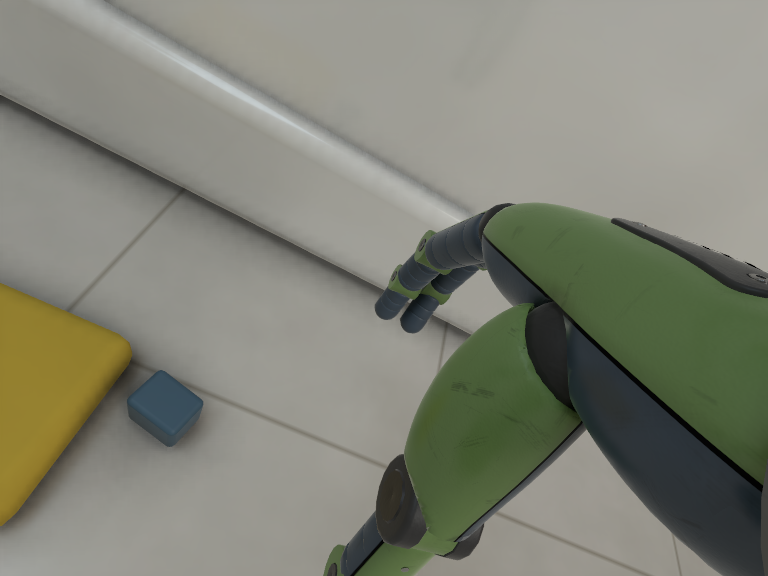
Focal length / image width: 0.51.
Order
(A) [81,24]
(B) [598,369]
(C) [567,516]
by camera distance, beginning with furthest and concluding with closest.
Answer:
(C) [567,516], (A) [81,24], (B) [598,369]

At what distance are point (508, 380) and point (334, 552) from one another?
9.0cm

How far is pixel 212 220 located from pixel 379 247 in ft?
0.564

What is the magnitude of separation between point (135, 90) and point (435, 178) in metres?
0.256

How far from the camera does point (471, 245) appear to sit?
0.138m

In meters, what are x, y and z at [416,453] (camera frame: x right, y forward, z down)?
(0.007, 0.093, 0.038)

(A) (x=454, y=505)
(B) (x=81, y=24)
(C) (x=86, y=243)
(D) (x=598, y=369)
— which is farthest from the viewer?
(C) (x=86, y=243)

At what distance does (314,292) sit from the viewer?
41.9 cm

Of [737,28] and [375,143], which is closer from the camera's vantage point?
[737,28]

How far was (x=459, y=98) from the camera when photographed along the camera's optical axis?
0.295 m

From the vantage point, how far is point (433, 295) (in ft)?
0.718

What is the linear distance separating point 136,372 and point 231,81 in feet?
0.780

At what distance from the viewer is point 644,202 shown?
0.321m

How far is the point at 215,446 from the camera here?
1.007 feet

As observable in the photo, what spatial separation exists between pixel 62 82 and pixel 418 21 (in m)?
0.303

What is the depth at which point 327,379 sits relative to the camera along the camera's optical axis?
375 mm

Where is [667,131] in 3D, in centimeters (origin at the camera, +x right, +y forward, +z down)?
(19.5, 27.9, -10.7)

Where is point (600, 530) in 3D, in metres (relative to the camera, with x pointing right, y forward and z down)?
(0.223, 0.418, 0.250)

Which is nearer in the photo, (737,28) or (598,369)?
(598,369)

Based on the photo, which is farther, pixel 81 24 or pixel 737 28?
pixel 81 24

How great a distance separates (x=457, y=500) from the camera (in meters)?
0.088

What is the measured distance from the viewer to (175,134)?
0.354 meters

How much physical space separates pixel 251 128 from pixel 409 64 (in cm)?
13.7
